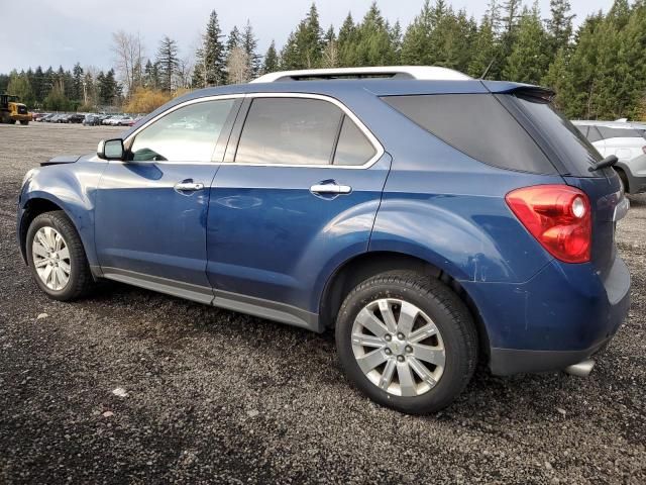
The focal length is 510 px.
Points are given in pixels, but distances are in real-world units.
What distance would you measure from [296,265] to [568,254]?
4.71 feet

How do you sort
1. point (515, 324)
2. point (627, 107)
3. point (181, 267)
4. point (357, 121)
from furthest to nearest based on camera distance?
point (627, 107)
point (181, 267)
point (357, 121)
point (515, 324)

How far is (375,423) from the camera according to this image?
2.69 m

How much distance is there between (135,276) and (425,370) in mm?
2297

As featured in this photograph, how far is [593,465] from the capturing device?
2.38 meters

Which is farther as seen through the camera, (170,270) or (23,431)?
(170,270)

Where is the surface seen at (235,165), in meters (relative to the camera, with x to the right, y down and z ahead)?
(-0.56, -0.50, 3.28)

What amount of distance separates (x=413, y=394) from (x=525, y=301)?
2.52 feet

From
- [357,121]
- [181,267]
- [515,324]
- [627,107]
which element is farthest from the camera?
[627,107]

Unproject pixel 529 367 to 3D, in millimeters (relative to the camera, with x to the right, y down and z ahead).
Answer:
(1011, 611, 2504)

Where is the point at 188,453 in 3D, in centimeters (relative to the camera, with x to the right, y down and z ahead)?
(-63, 99, 239)

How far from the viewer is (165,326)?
386cm

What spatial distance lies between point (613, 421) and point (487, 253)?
1.23 meters

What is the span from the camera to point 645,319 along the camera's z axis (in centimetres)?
415

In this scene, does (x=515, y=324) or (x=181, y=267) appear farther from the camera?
(x=181, y=267)

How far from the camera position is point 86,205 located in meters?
3.97

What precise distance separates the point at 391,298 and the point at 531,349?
718 millimetres

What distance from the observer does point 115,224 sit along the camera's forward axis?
380 cm

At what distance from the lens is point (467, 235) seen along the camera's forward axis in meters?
2.46

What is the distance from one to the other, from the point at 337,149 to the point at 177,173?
3.99 ft

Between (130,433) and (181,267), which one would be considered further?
(181,267)

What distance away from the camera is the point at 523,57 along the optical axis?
57406 millimetres

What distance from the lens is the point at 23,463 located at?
227 centimetres
